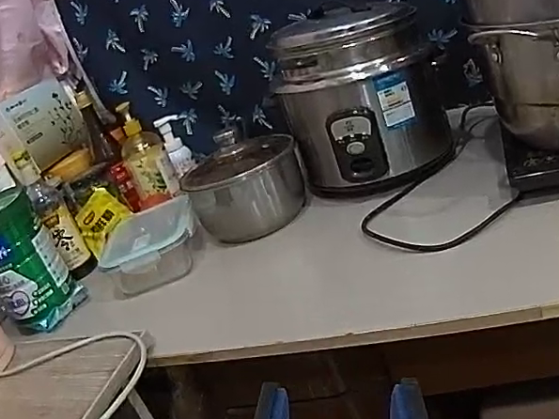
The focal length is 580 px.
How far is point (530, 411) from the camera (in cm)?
101.5
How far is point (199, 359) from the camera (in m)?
0.652
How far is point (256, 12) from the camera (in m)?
1.028
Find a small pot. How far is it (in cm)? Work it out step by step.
Location: (248, 189)
Endpoints: (189, 199), (300, 168)
Size in the image = sqrt((300 - 189)^2 + (199 - 168)^2) = 115 px
Actual size: about 17.4 cm
Distance = focal length * actual size / size in the image = 580 * 17.4 / 115 = 87.8 cm
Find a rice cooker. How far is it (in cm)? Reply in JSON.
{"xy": [358, 78], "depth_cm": 77.6}
